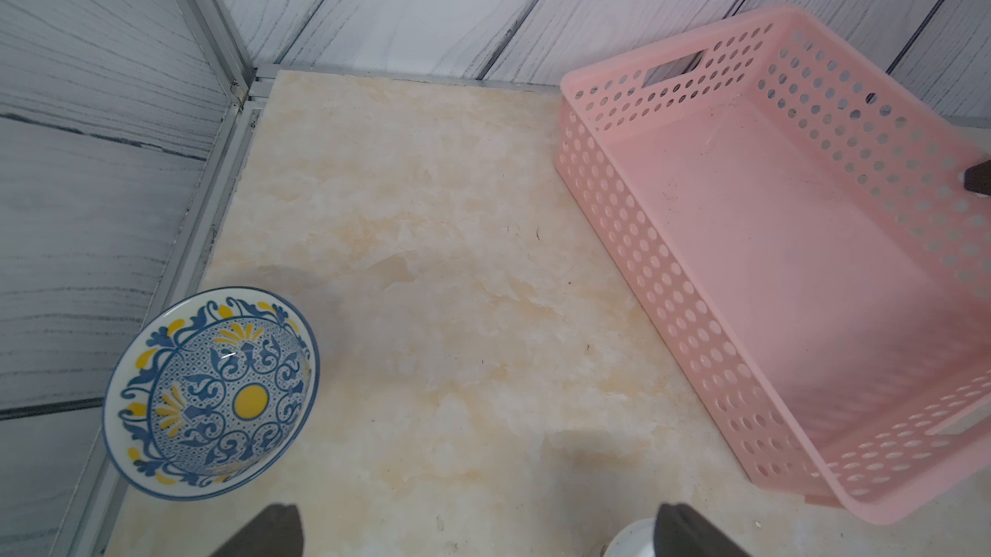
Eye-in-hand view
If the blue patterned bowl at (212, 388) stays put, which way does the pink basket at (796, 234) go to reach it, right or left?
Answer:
Left
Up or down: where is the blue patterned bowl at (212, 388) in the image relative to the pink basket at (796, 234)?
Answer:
Down
